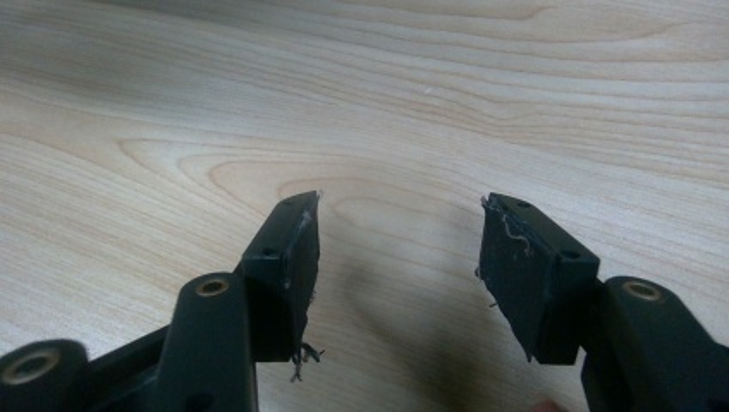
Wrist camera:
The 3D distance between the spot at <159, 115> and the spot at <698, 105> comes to 21.5 cm.
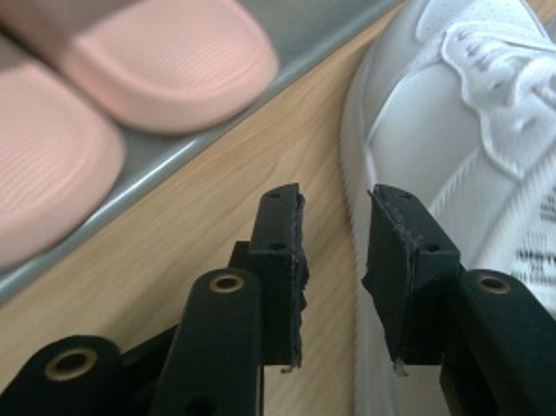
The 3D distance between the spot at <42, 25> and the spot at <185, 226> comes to 11.4 cm.
